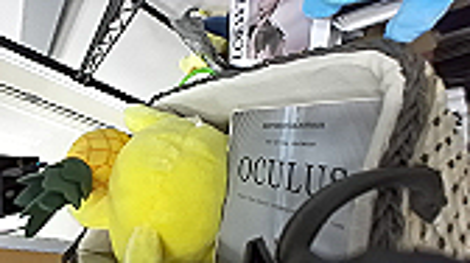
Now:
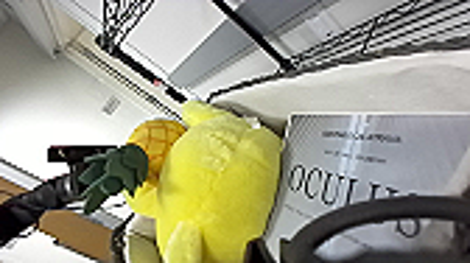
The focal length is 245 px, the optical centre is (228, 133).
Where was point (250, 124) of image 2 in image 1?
[193, 123]
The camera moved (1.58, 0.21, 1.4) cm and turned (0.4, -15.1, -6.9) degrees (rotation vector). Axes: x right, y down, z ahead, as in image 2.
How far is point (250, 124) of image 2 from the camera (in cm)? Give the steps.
In image 1: (193, 123)
Lens distortion: small
Without the rotation = (193, 123) rotated by (-0.4, 15.1, 6.9) degrees = (259, 125)
Parallax in x = 259 − 250 = 9 px, too small to triangulate
Depth by eye ≈ 31.0 cm
